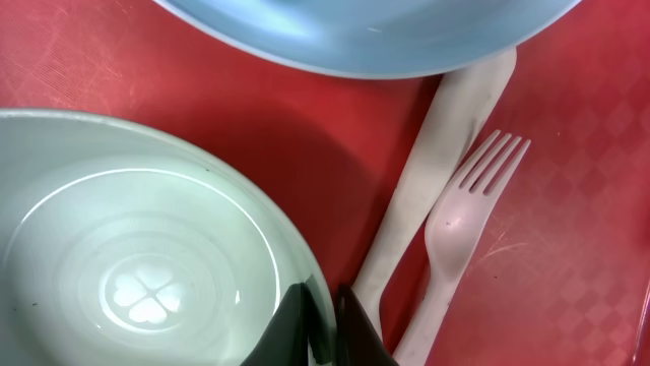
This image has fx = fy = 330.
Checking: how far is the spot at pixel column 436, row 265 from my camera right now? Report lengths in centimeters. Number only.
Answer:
12
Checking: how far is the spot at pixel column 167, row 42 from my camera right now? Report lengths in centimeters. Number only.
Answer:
9
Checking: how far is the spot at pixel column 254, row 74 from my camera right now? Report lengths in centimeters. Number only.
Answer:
10
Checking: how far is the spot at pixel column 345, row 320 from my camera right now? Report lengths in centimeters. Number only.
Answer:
7
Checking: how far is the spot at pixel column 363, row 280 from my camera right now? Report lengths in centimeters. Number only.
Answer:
12
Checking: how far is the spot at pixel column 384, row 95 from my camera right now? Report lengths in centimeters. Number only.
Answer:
11
